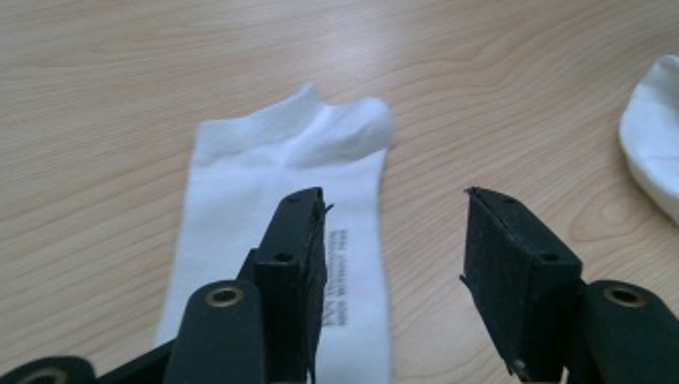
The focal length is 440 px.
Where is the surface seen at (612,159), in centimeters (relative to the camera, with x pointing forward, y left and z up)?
(21.5, -13.6, 1.6)

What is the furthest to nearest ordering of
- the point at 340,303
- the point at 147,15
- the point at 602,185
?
the point at 147,15 > the point at 602,185 > the point at 340,303

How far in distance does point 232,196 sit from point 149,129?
6.7 centimetres

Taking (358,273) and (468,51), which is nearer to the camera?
(358,273)

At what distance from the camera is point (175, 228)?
0.603 feet

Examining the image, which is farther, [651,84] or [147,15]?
[147,15]

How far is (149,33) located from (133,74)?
39 millimetres

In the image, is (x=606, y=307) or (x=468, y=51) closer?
(x=606, y=307)

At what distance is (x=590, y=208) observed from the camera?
196mm

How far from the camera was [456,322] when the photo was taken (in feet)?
0.530

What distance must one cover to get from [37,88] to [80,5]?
8.2cm

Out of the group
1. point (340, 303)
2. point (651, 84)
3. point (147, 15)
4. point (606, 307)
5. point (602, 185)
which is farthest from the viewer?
point (147, 15)

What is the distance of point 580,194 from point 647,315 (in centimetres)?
15.7

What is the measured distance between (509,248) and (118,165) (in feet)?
0.601

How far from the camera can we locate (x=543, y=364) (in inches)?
2.91

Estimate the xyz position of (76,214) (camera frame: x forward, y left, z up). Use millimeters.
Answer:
(186, 110, -9)

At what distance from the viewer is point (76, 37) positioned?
26.2cm

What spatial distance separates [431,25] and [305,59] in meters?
0.089

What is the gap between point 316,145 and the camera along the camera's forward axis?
202mm

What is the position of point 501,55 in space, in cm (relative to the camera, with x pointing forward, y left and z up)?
(26.5, -9.8, 8.2)

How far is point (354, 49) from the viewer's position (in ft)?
0.868

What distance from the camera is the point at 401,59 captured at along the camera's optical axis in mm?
259

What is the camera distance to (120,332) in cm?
15.6
